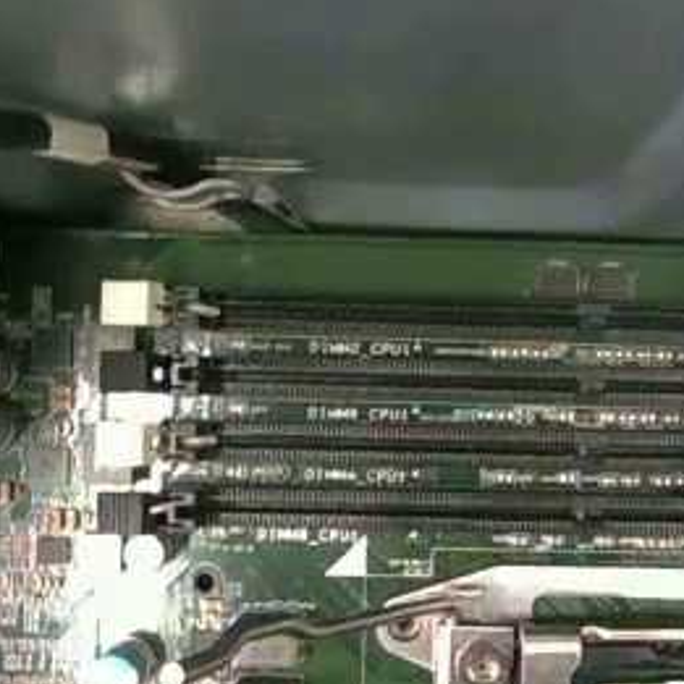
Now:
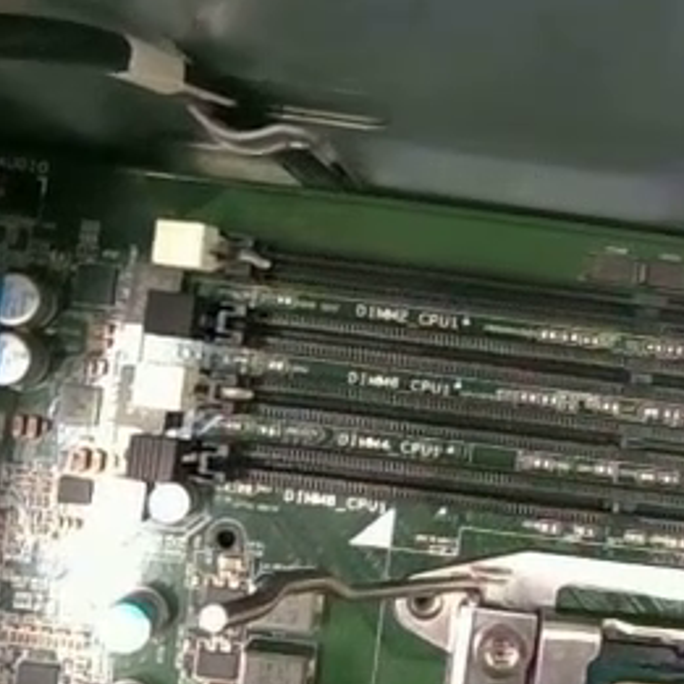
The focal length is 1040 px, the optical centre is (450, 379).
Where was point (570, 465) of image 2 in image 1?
[532, 477]
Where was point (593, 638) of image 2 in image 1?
[574, 646]
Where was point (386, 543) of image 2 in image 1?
[361, 571]
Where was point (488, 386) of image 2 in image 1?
[445, 408]
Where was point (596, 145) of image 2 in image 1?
[519, 168]
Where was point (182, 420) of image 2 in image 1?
[148, 472]
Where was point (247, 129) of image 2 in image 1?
[181, 186]
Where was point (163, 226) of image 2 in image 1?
[109, 287]
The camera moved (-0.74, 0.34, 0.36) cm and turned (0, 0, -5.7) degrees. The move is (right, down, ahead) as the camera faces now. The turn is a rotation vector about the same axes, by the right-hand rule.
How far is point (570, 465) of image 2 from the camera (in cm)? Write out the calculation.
Match in image 1: (532, 477)
Lens distortion: small
With the camera's turn undone = (532, 477) rotated by (0, 0, 5.7) degrees = (522, 485)
Disparity in x = 522 - 570 = -48 px
Pixels from centre = 522 - 450 = 72 px
Depth = (focal length * move right - pixels from centre * move ahead) / disparity = (1040 * (-0.74) - 72 * 0.36) / (-48) = (-769.6 - 25.92) / (-48) = -795.52 / (-48) = 16.6 cm
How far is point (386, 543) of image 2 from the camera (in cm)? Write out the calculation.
Match in image 1: (361, 571)
Lens distortion: small
With the camera's turn undone = (361, 571) rotated by (0, 0, 5.7) degrees = (342, 561)
Disparity in x = 342 - 386 = -44 px
Pixels from centre = 342 - 450 = -108 px
Depth = (focal length * move right - pixels from centre * move ahead) / disparity = (1040 * (-0.74) - (-108) * 0.36) / (-44) = (-769.6 - (-38.88)) / (-44) = -730.72 / (-44) = 16.6 cm
